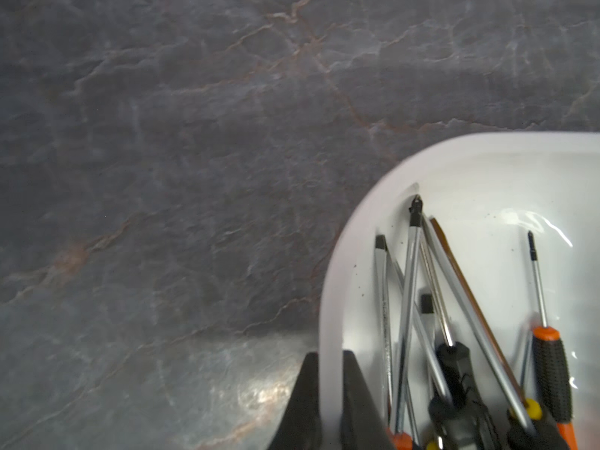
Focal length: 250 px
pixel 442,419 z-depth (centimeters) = 10
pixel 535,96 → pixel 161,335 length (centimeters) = 23
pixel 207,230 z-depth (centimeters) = 13
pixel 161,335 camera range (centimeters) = 13
